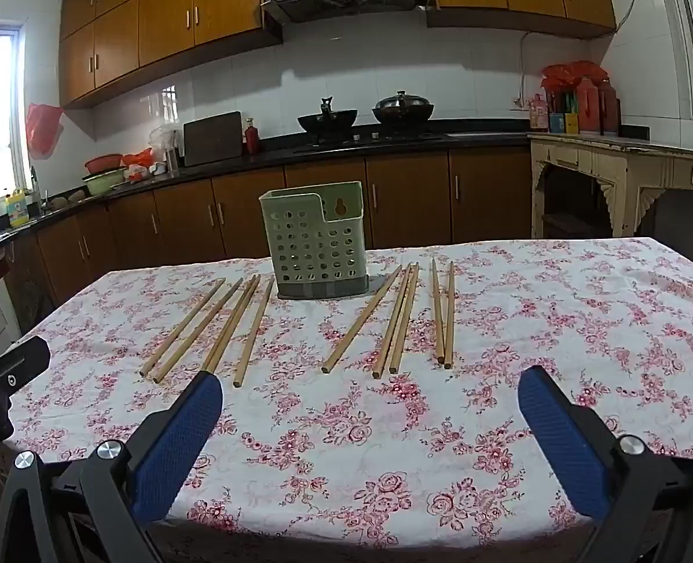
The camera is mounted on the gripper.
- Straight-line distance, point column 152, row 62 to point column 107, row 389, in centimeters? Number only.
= 210.1
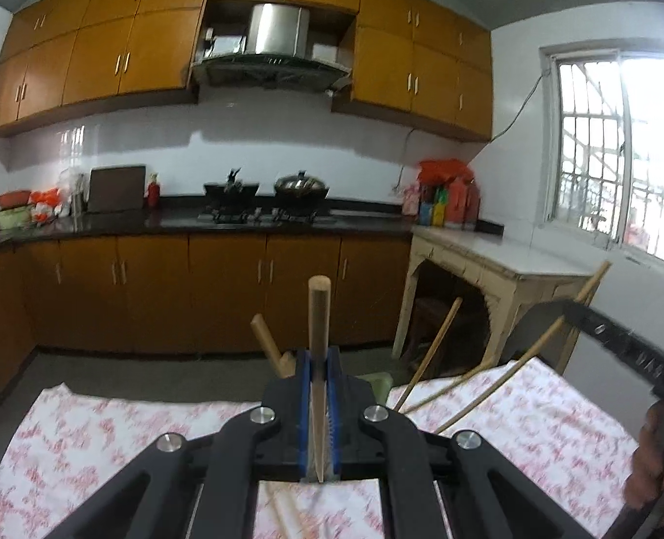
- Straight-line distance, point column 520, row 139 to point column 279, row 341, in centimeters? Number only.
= 205.6
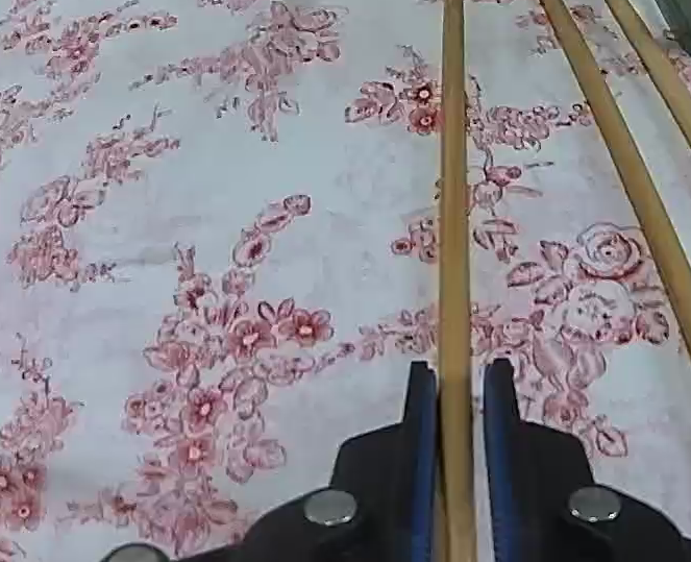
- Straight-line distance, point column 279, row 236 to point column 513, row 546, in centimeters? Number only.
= 10.8
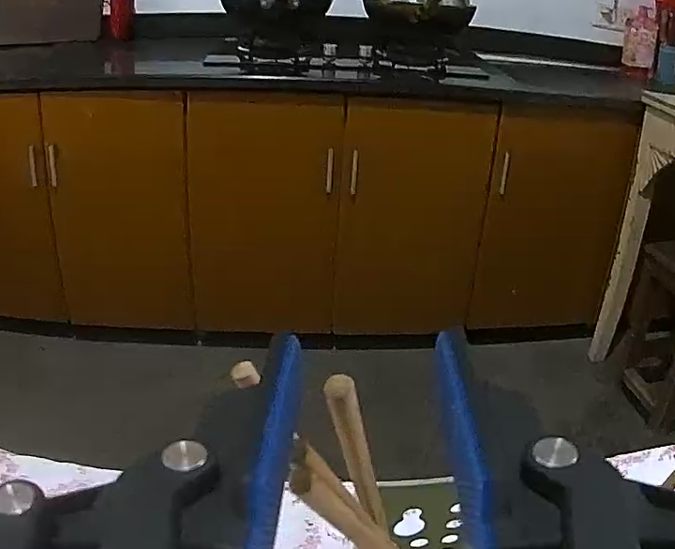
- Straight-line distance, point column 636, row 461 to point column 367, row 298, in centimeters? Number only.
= 114.9
